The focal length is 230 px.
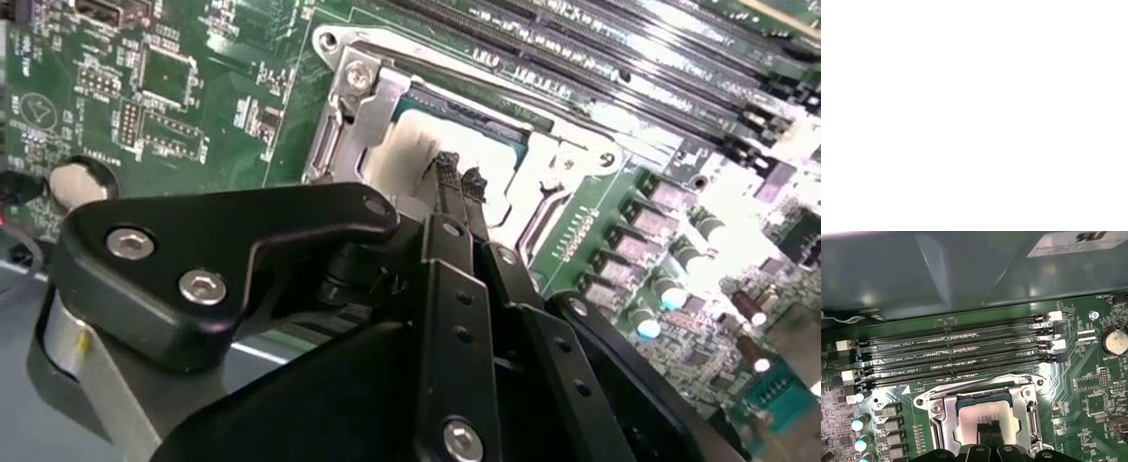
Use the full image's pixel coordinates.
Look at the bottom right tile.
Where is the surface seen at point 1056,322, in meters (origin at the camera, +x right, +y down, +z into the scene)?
(0.059, -0.017, 0.161)

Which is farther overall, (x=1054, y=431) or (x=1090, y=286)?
(x=1054, y=431)

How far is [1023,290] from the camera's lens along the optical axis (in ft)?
0.430

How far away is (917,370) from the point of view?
6.64 inches

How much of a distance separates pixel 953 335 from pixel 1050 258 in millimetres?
104

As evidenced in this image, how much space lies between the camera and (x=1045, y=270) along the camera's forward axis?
91mm

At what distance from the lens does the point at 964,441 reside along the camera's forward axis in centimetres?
16.8

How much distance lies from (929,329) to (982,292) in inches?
2.56

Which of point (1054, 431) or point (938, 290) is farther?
point (1054, 431)

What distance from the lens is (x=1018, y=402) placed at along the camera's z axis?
0.557 feet

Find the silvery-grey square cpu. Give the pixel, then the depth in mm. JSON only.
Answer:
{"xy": [982, 416], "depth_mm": 167}

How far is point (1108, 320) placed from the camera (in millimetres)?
181

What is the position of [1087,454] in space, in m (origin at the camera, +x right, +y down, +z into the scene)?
(0.093, 0.088, 0.183)

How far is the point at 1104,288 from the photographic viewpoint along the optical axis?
0.548 ft

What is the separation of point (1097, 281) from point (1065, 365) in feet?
0.233

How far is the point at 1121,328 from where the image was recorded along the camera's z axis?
0.175 m

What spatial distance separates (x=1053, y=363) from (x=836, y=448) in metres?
0.177

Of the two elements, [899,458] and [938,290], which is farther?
[899,458]
